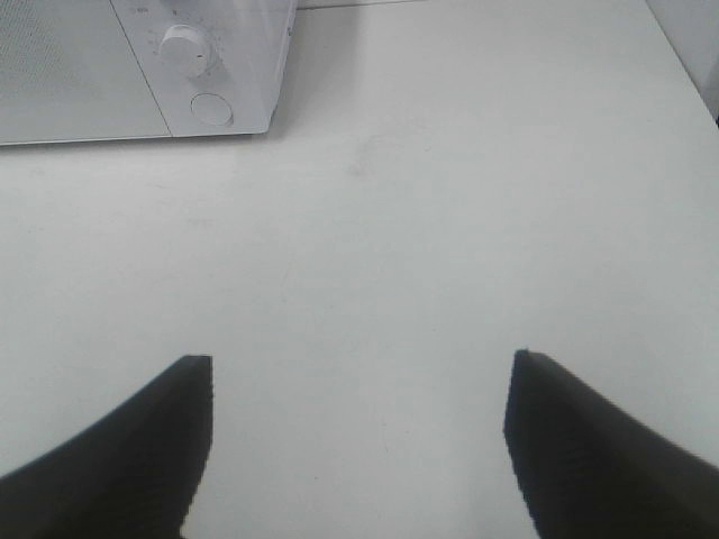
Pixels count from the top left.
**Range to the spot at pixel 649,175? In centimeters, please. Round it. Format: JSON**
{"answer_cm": 46}

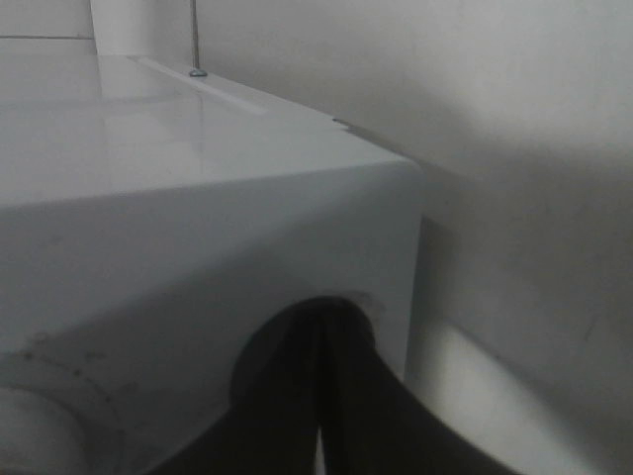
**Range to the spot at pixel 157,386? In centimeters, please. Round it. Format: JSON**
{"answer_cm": 9}

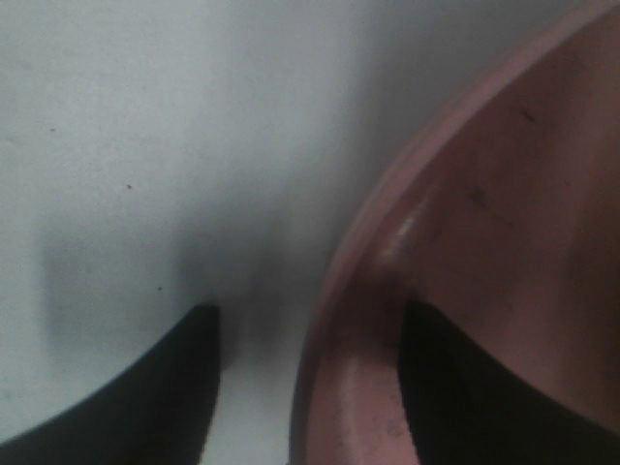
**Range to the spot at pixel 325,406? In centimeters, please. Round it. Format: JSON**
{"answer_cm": 11}

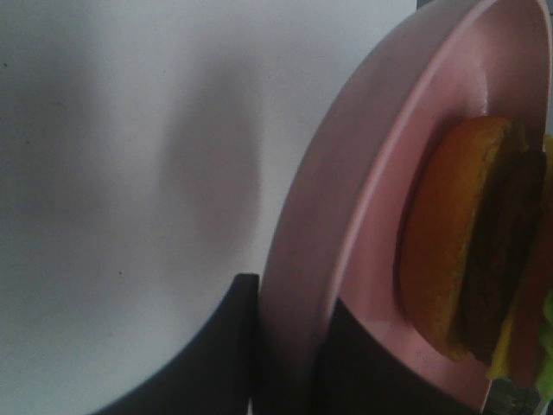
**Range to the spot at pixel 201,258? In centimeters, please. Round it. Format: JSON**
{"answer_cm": 19}

